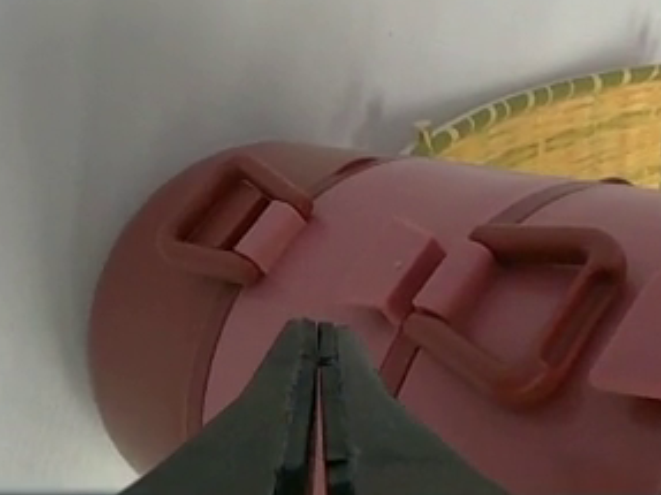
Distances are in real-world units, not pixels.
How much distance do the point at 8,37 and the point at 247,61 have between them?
0.091m

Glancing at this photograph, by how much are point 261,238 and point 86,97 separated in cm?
10.3

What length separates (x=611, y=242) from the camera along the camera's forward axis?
0.174 m

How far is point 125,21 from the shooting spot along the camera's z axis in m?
0.310

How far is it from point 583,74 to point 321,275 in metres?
0.288

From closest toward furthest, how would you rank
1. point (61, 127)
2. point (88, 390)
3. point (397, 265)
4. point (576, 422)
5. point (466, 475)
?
point (466, 475), point (576, 422), point (397, 265), point (61, 127), point (88, 390)

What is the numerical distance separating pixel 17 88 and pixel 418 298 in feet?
0.540

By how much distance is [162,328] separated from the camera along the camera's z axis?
276mm

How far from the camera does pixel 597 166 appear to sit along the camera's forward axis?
477mm

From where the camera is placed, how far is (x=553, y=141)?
0.451 meters

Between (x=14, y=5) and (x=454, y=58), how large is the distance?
0.199 metres

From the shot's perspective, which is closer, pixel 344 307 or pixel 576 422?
pixel 576 422

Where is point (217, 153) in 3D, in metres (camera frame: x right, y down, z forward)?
(-0.043, -0.036, 0.340)

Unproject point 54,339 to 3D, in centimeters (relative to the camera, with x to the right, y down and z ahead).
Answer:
(-9.7, 3.2, 31.5)

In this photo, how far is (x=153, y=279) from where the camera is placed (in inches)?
11.29

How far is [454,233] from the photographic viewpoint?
0.212m

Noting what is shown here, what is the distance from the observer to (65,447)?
0.325m

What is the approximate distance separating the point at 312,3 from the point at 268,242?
0.148m

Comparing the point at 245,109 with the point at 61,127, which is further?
the point at 245,109

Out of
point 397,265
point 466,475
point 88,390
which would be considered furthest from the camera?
point 88,390

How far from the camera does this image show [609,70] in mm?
477

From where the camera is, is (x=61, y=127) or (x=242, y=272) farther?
(x=61, y=127)

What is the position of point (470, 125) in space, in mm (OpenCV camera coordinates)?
(63, -55, 404)
